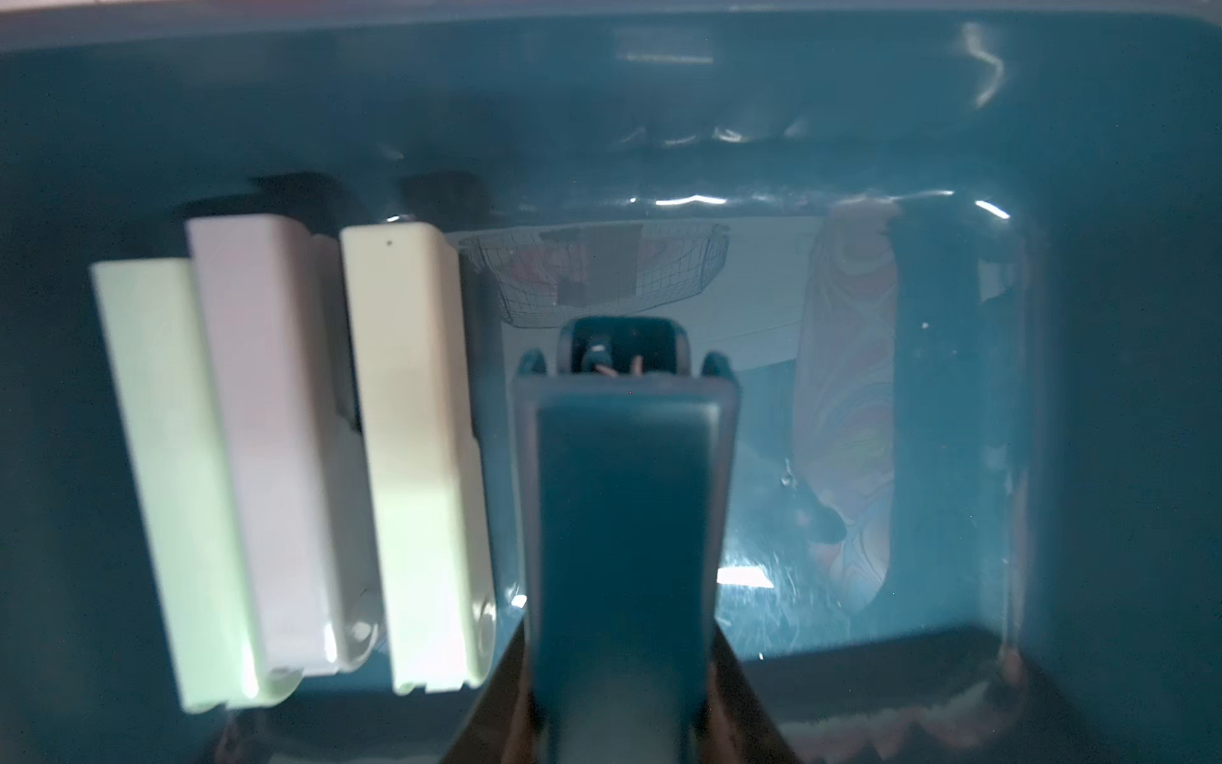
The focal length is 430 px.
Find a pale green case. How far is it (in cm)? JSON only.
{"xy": [172, 476], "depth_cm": 13.6}
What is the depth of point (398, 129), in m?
0.123
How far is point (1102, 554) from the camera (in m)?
0.158
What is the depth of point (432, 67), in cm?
10.5
